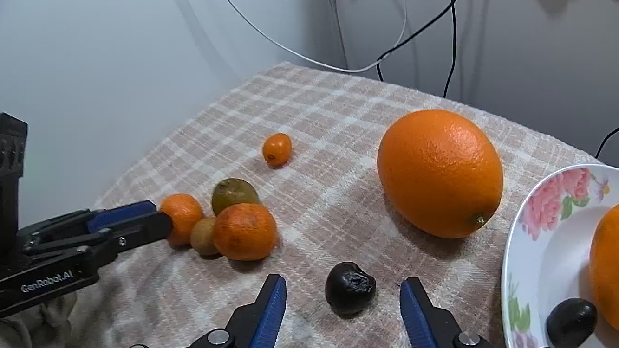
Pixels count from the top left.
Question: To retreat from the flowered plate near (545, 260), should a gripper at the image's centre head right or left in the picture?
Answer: left

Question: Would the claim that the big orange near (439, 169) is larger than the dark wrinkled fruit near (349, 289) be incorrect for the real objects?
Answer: no

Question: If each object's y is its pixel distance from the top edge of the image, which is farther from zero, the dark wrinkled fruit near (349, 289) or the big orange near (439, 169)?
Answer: the dark wrinkled fruit

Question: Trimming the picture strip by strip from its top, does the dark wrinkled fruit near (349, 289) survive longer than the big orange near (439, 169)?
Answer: yes

